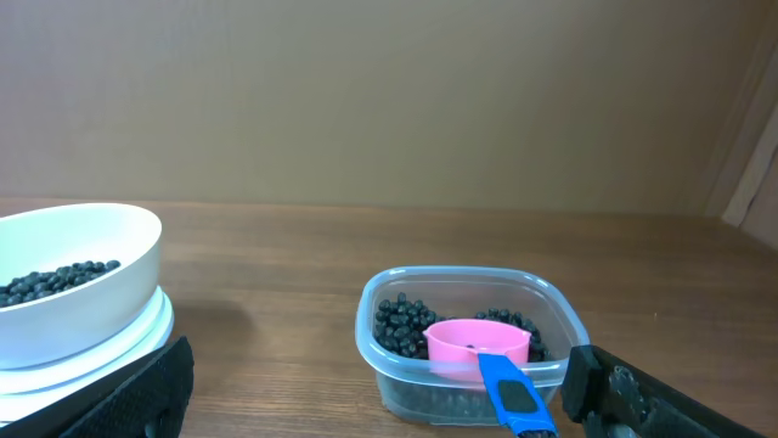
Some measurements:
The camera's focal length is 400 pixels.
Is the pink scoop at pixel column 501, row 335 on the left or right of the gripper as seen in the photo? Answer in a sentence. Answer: The pink scoop at pixel column 501, row 335 lies to the gripper's right.
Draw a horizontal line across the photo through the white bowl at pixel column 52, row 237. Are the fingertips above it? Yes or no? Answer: No.
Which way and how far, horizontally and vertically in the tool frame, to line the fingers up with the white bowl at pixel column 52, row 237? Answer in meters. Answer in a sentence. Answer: The alignment correction needed for the white bowl at pixel column 52, row 237 in the tool frame is 0.307 meters left and 0.094 meters down.
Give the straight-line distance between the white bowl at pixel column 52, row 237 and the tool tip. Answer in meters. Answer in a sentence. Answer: Measured at the fingertips, my distance to the white bowl at pixel column 52, row 237 is 0.404 meters.
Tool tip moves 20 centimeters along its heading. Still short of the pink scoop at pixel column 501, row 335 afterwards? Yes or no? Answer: No
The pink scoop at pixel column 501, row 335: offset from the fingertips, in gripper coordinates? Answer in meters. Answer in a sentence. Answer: The hand-frame displacement from the fingertips to the pink scoop at pixel column 501, row 335 is 0.091 meters right, 0.141 meters down and 0.172 meters forward.
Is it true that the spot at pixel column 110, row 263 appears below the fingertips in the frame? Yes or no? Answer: No.
